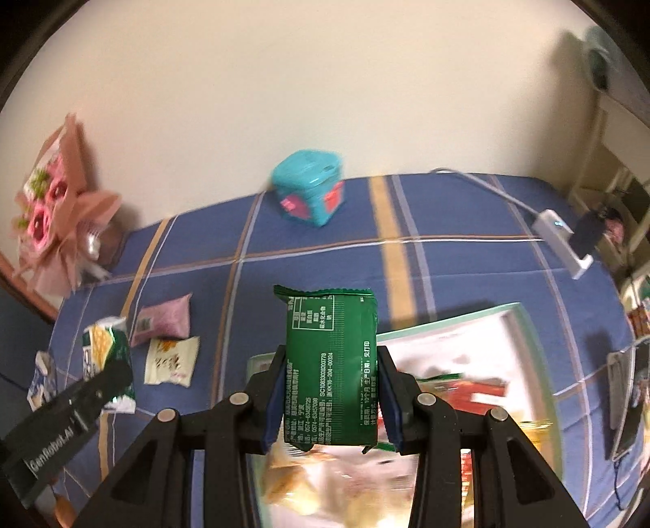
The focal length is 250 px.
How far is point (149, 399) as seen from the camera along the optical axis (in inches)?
9.58

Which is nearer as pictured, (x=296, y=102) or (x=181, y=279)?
(x=296, y=102)

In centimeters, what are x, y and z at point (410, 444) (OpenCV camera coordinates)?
(2.5, 4.9, 6.3)

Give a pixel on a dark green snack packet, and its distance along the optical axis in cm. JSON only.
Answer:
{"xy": [329, 365], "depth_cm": 10.0}

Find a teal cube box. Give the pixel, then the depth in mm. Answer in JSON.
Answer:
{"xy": [308, 190], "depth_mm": 293}

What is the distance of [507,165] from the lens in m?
0.356

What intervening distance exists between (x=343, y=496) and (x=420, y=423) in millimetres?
183

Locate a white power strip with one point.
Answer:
[564, 240]

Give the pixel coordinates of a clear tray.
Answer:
(528, 365)

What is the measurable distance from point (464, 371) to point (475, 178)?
33.5 centimetres

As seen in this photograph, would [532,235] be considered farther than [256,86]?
Yes

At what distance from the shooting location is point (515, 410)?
18.1 cm

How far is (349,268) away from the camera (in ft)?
0.994

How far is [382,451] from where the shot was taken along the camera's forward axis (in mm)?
190

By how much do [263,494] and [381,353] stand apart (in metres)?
0.187

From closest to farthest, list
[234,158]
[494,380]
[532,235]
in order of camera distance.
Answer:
1. [494,380]
2. [532,235]
3. [234,158]

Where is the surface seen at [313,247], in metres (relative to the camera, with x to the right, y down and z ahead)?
(-0.022, -0.051, 0.330)

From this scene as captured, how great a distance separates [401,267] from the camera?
0.292 metres

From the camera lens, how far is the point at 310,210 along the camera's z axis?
0.328m

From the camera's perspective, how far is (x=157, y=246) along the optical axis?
400mm
